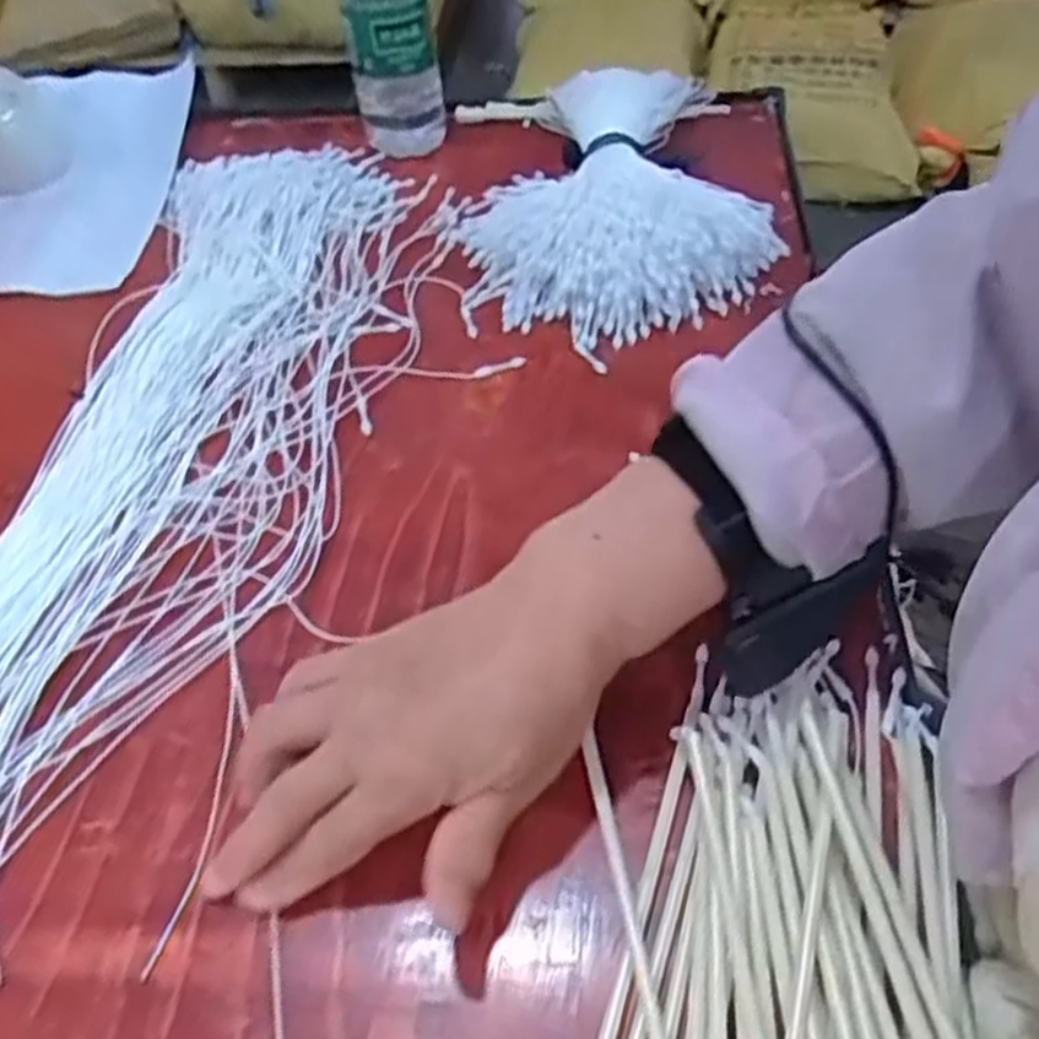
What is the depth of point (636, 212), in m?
0.624
